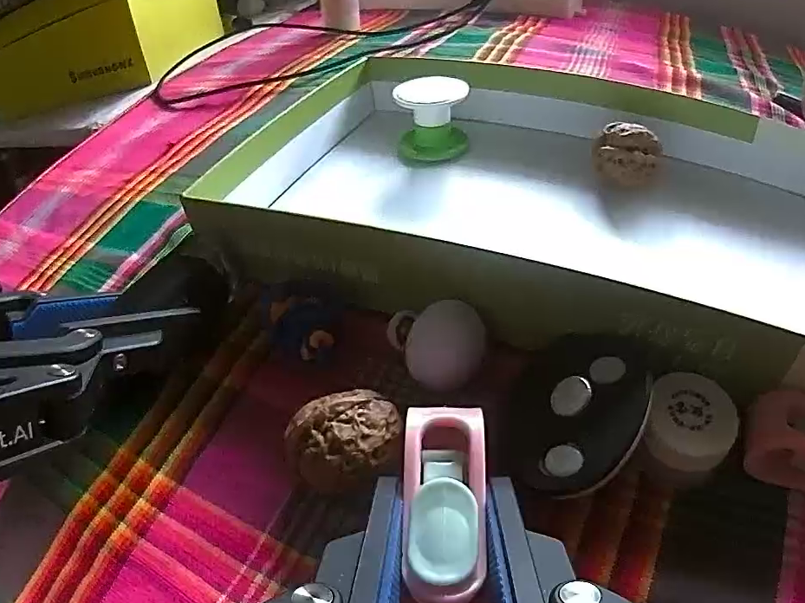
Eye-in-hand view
Which way would a fan aimed from the pink clip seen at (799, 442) at the walnut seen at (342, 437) push the air, left or right as seen by the camera?
[A] left
[B] right
[A]
With the least rotation, the arm should get the pink clip off the edge of the image. Should the camera yaw right or left?
[A] right
[B] left
[B]
Is a leftward sweep from the image centre the one that risks meeting the yellow box seen at (116, 27)?
[A] yes
[B] no
[A]
